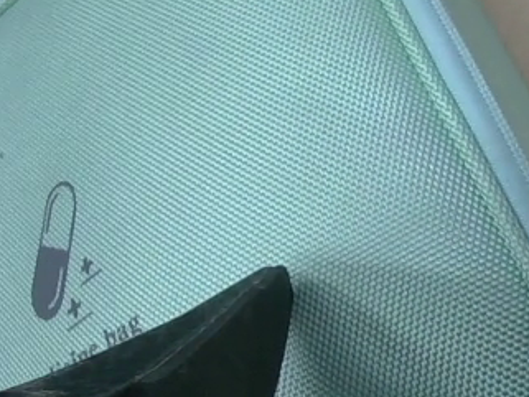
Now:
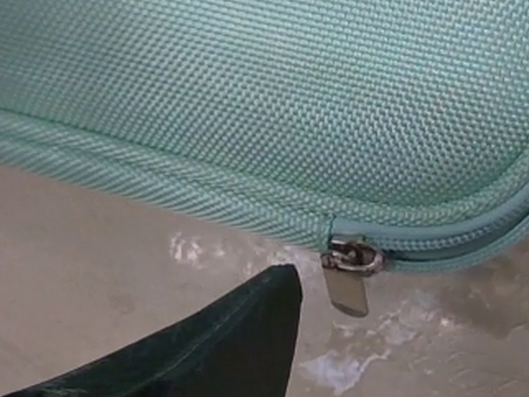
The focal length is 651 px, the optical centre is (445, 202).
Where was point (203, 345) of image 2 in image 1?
on the gripper
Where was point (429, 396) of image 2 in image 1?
out of view
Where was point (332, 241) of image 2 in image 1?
moved
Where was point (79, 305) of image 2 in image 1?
out of view
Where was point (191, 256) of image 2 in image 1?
out of view
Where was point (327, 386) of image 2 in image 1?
out of view
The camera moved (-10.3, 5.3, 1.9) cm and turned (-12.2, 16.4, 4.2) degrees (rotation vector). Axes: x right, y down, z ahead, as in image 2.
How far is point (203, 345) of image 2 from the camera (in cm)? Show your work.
Same point in image 1: it moves with the camera, so can't triangulate
Depth ~ 9.5 cm
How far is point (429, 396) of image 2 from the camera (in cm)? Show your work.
Same point in image 1: out of view, so can't triangulate
Depth ~ 23.4 cm
